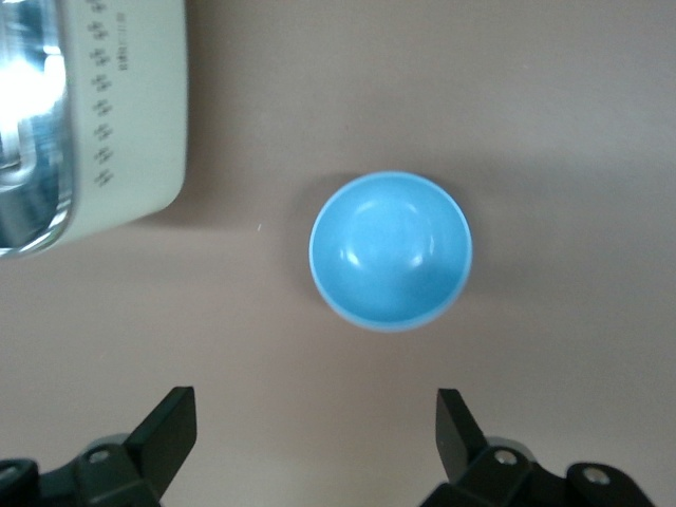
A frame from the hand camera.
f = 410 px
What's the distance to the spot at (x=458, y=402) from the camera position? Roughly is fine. About 137 millimeters
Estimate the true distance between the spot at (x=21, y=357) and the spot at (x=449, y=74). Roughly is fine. About 523 millimeters
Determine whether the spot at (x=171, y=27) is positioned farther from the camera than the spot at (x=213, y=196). No
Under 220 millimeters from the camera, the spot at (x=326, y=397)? No
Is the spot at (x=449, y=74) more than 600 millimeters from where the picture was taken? No
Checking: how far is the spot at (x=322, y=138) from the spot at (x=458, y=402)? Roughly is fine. About 291 millimeters
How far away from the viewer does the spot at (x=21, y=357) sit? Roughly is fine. About 440 millimeters
